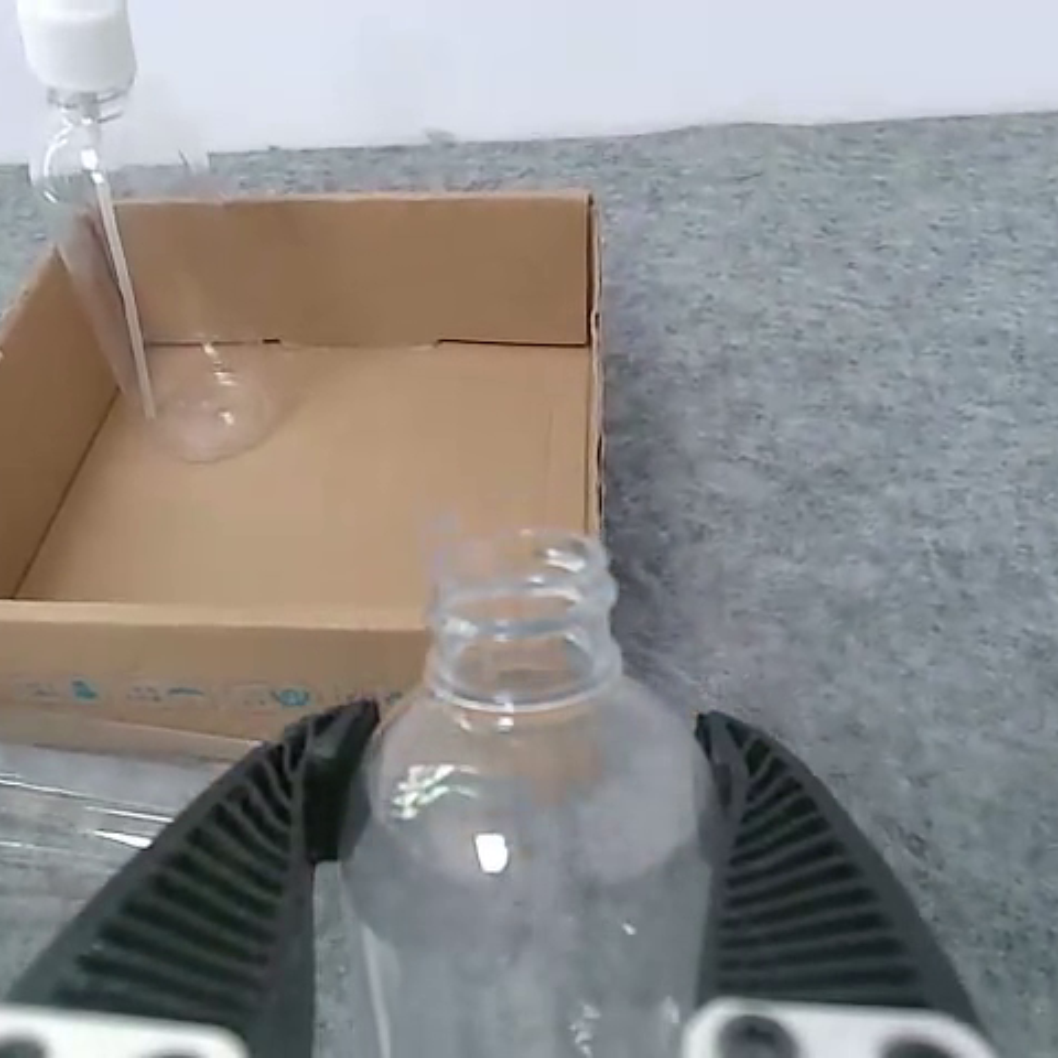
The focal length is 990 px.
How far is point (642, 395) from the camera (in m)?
0.318
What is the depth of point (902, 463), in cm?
29.6
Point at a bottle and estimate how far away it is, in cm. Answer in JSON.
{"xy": [527, 847], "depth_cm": 10.8}
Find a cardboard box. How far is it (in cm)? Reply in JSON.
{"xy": [468, 353], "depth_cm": 32.7}
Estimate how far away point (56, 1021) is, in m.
0.073
